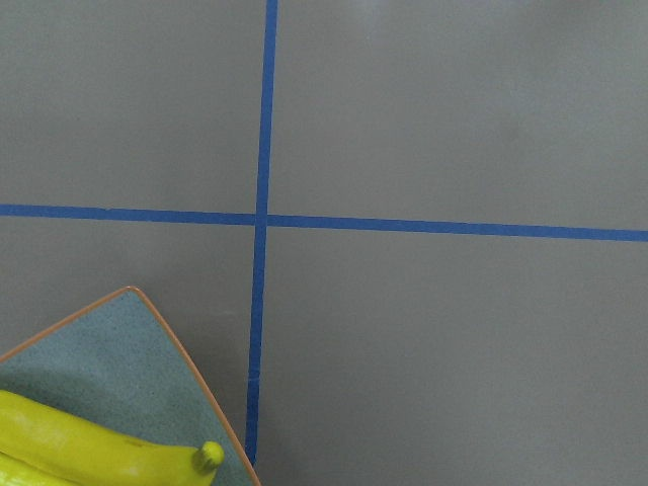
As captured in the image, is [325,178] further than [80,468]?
Yes

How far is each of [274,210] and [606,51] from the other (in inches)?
13.46

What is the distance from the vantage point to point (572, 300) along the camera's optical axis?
42.0 cm

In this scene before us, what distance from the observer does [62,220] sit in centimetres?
41.0

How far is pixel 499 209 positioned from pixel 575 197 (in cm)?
7.1

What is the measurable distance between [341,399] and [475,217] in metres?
0.200

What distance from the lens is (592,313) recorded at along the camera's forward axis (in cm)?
42.0

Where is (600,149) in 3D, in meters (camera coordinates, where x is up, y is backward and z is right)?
(0.088, -0.429, 0.253)

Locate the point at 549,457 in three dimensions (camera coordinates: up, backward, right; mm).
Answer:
(-186, -410, 197)

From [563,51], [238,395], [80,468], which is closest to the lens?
[80,468]

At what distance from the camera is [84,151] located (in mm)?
414

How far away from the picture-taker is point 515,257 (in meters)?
0.421

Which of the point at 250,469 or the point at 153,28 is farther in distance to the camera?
the point at 153,28

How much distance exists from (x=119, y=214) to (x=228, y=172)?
0.332 ft

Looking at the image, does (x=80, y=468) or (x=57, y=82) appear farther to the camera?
(x=57, y=82)

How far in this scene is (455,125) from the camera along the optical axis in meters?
0.426

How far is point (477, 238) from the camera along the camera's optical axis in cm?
42.0

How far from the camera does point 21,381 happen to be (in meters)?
0.350

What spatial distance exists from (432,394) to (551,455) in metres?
0.117

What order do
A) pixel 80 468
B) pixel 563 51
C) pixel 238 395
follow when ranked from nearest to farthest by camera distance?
pixel 80 468
pixel 238 395
pixel 563 51

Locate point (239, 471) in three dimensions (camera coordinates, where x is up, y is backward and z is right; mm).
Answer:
(-166, -345, -62)

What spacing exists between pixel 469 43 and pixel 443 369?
0.972 feet

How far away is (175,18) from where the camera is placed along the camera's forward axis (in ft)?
1.391
